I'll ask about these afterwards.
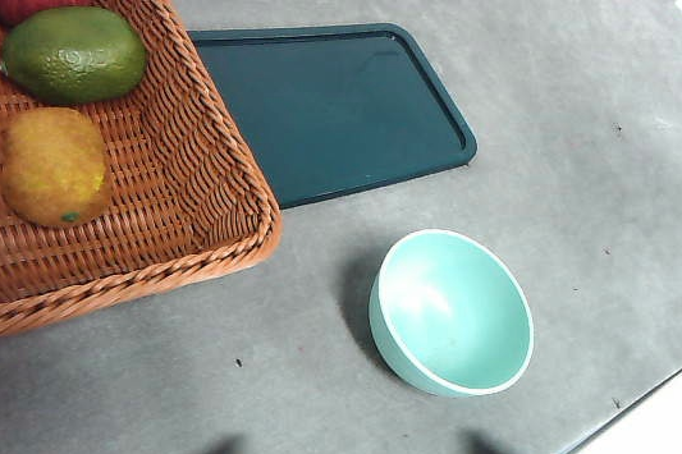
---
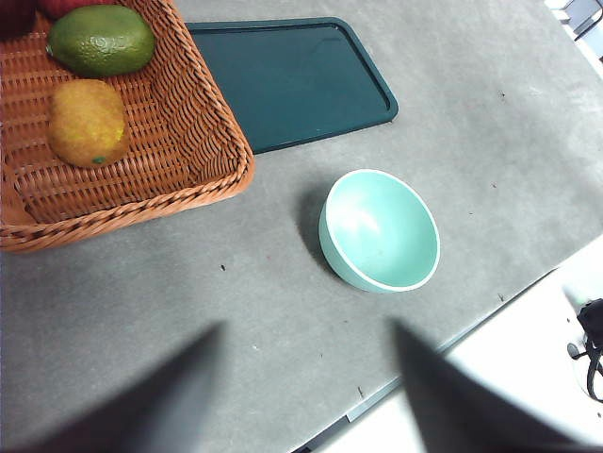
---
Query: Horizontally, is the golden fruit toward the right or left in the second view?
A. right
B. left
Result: B
